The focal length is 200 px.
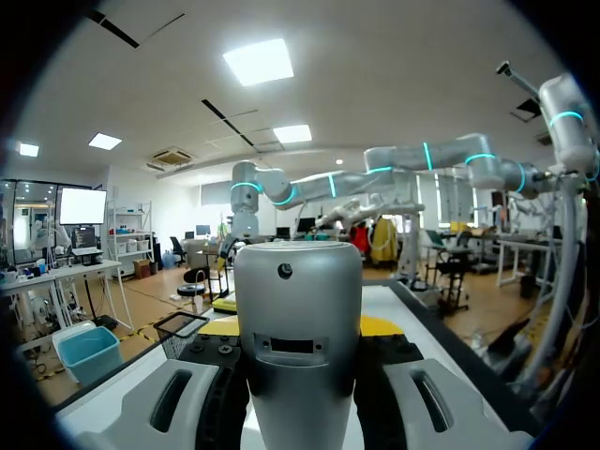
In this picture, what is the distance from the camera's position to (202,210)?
504.5cm

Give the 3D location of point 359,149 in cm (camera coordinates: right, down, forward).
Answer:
(116.5, -174.9, 385.4)

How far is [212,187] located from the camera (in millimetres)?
5054

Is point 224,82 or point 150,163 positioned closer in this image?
point 224,82

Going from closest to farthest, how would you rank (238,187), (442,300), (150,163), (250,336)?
(250,336)
(238,187)
(442,300)
(150,163)

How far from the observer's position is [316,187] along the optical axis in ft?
2.269

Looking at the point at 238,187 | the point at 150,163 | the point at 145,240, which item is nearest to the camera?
the point at 238,187

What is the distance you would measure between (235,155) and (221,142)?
0.753 metres

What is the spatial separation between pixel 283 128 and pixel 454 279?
3287mm

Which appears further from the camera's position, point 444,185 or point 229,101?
point 444,185

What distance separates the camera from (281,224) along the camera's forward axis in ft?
16.330

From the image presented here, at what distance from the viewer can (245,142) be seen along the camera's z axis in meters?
3.434

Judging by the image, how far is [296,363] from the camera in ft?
0.212

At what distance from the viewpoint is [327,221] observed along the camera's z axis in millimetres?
1826

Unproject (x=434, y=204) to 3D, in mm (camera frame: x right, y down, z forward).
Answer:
(3288, -685, 4231)

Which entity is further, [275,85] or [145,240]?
[145,240]

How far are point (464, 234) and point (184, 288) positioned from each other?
3629 mm

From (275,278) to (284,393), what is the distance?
51 mm

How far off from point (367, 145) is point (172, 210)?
524.6cm

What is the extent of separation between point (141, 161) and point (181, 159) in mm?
1051

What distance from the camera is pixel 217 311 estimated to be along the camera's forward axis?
521 millimetres

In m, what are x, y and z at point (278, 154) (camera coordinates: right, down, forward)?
(-0.545, -1.646, 3.964)

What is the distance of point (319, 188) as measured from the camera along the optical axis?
2.268ft
